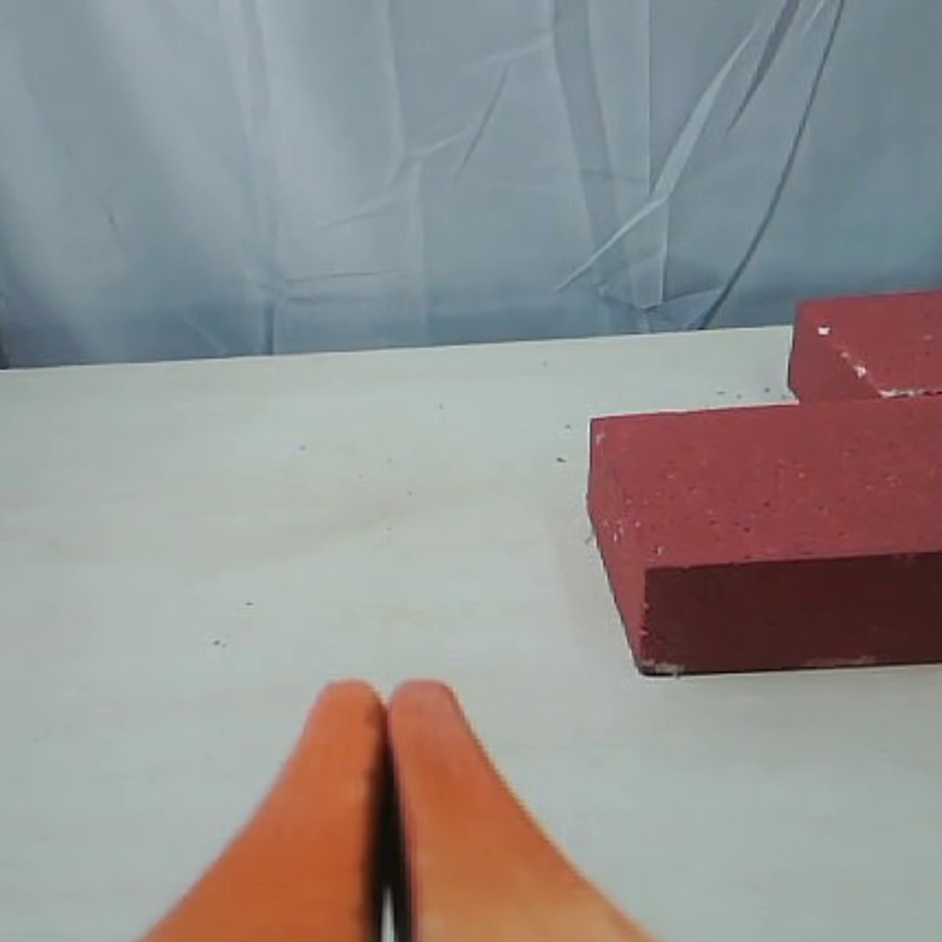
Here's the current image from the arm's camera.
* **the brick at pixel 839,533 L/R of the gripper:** right
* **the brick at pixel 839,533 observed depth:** 39.2 cm
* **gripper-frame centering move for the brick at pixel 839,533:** right by 16.6 cm, down by 8.4 cm
